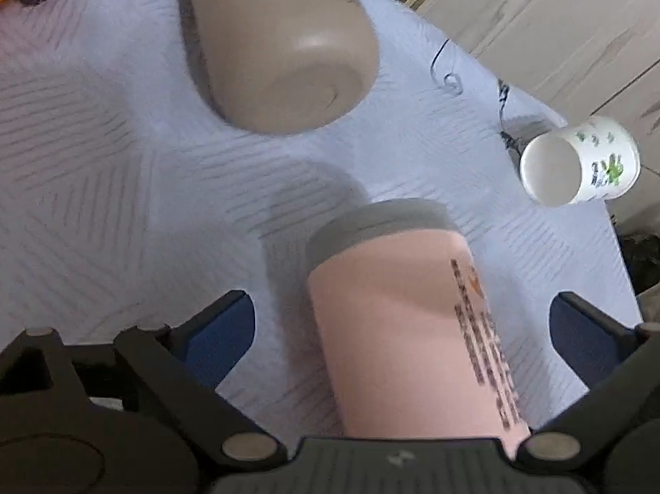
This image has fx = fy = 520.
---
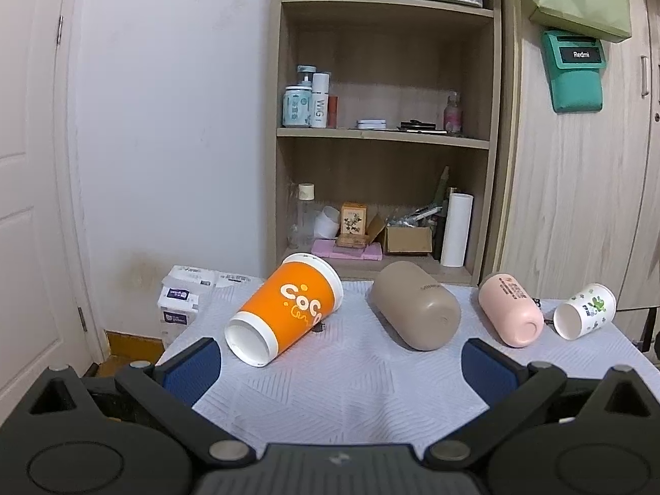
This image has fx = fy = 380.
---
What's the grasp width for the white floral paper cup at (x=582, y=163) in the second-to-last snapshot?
5.4 centimeters
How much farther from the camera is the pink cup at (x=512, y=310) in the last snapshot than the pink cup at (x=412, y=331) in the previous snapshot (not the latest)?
26.5 centimeters
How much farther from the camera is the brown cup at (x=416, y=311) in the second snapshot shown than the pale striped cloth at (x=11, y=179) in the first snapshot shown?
24.7 centimeters
